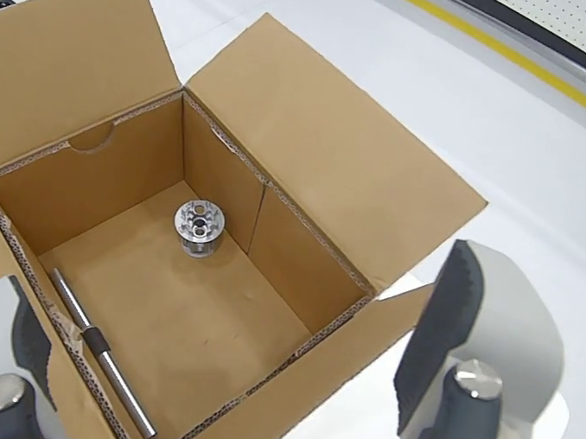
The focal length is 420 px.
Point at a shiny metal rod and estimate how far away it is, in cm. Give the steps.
Location: (96, 341)
Edge pixels: (52, 269), (152, 437)
Size in the image = √((152 − 52)² + (437 − 269)²) = 196 px
Real size ≈ 22.1 cm
Depth = focal length × real size ÷ size in the image = 420 × 22.1 ÷ 196 = 47.4 cm
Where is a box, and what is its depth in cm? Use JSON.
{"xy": [69, 116], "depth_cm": 41.1}
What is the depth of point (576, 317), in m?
1.240
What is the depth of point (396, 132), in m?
0.378
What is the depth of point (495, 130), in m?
1.617
